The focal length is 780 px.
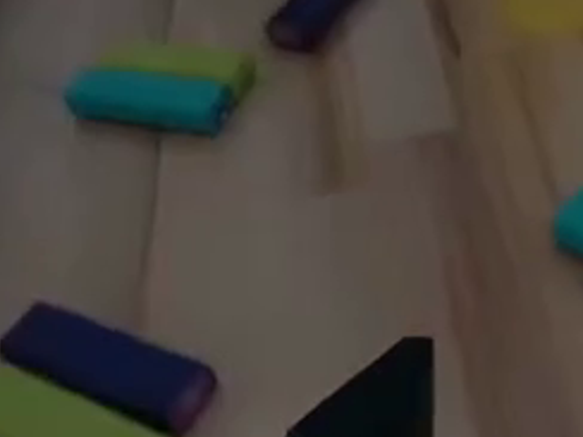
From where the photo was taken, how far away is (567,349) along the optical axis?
25.3 cm

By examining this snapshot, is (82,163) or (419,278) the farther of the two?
(82,163)

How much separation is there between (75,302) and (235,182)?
80 mm

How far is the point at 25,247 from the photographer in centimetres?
34.5

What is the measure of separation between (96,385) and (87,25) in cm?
25.0

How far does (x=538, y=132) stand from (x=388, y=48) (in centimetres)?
9.8

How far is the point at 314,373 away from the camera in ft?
0.888

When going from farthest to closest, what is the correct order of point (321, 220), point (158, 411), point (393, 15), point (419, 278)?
point (393, 15)
point (321, 220)
point (419, 278)
point (158, 411)

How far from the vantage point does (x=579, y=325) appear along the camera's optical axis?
0.846 feet

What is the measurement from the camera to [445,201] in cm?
31.1

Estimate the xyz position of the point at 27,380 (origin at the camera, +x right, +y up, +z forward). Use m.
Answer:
(-0.086, -0.054, 0.279)

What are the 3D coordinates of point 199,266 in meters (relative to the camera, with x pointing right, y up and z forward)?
(-0.034, -0.019, 0.317)

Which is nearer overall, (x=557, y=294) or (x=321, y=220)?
(x=557, y=294)

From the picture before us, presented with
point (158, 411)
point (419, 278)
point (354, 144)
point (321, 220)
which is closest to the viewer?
point (158, 411)

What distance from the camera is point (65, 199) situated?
1.182 feet

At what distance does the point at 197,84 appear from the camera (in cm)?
37.4

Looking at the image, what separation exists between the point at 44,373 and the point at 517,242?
0.174m

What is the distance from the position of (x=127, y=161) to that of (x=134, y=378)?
0.129 meters

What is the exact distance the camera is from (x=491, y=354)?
0.849 ft

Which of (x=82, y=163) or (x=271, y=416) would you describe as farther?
(x=82, y=163)

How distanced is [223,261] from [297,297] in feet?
0.122

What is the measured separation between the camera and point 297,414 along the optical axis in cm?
26.1

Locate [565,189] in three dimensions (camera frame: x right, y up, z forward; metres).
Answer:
(0.111, 0.012, 0.302)
